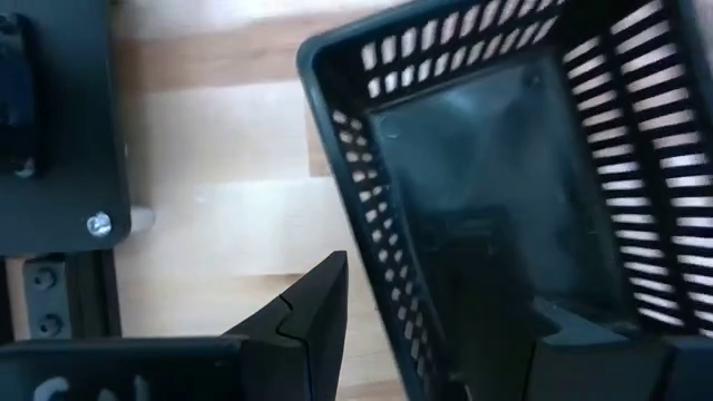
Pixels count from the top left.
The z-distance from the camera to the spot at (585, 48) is 139 millimetres.
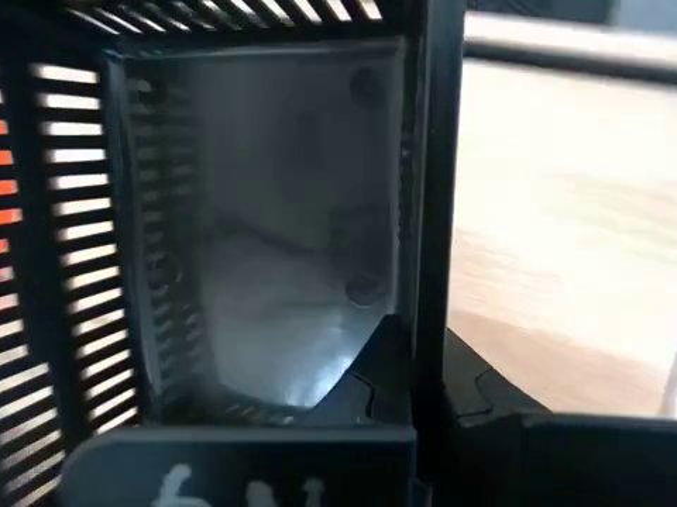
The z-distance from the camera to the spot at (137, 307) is 199 millimetres.
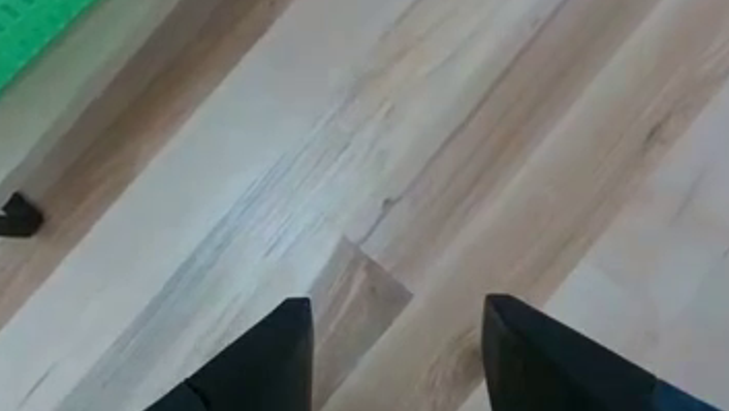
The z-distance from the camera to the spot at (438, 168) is 300 millimetres.
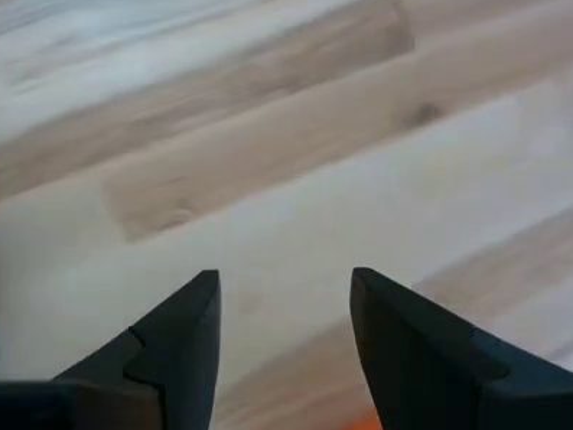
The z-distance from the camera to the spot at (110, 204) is 233 millimetres.
